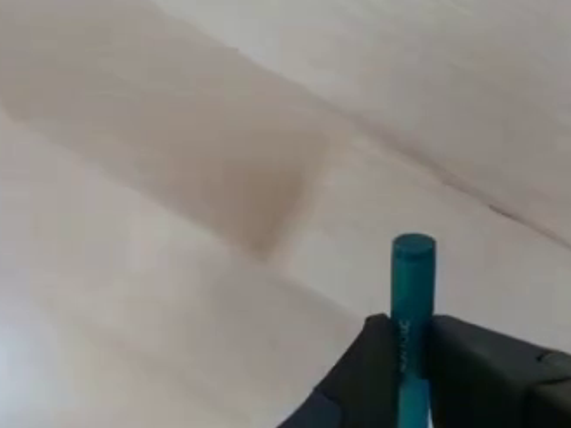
in the picture how much farther away the pale wooden desk at pixel column 68, row 142 is than the thin teal-green crayon stick at pixel column 412, row 311
No need to be exact. 3 inches
How far does pixel column 361, row 129 lie from the point of view of this shot? No need to be exact. 6 inches
Need the closer of pixel column 236, row 350 and pixel column 460, row 19 to the camera. Pixel column 460, row 19
How far away does pixel column 134, row 260 sit from the point where this was shot? No need to be exact. 7 inches
Which would the camera see as farther away: pixel column 11, row 97 or pixel column 406, row 217? Pixel column 11, row 97
Depth to pixel column 134, row 33, please. No need to be exact. 6 inches
